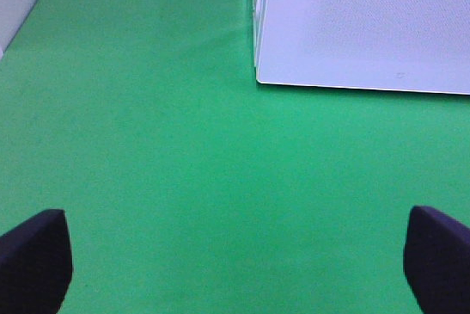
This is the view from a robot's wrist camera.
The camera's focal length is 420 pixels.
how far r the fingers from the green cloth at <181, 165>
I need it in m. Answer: 0.311 m
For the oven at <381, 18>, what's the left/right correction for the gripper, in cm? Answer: 14.6 cm right
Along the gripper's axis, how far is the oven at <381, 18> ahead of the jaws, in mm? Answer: 337 mm
